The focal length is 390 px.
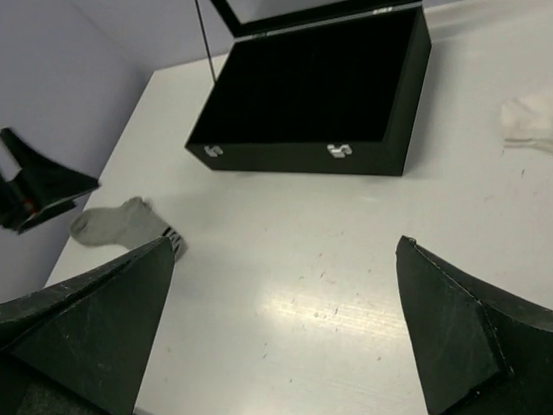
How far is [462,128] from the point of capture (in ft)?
1.628

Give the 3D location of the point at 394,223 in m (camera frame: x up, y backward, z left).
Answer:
(-0.021, -0.485, -0.149)

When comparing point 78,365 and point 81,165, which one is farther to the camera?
point 81,165

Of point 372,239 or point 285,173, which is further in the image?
point 285,173

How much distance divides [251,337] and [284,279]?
0.281 feet

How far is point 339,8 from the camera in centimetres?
60.6

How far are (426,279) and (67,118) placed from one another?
3.132 ft

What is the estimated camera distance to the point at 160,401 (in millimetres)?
545

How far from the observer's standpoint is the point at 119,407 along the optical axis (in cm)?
11.1

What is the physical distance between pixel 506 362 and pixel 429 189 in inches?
17.41

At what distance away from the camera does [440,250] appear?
441 mm

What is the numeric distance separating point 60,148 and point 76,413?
2.999 ft

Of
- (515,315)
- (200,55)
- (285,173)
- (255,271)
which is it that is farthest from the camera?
(200,55)

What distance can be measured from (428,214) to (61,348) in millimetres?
448

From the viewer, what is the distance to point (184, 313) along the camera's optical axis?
59.3 cm

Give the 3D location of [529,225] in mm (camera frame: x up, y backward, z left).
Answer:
(-20, -404, -273)

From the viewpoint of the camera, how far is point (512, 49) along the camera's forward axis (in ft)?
1.679

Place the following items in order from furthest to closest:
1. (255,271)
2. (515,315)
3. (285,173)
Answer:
(285,173) > (255,271) > (515,315)

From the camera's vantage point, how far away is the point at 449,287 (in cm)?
9.6

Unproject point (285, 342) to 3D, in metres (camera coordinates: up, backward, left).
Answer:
(-0.168, -0.489, -0.012)

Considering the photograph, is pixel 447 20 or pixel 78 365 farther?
pixel 447 20

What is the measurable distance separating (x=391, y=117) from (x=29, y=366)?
457mm

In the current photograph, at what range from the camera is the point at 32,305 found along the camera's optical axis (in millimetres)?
86
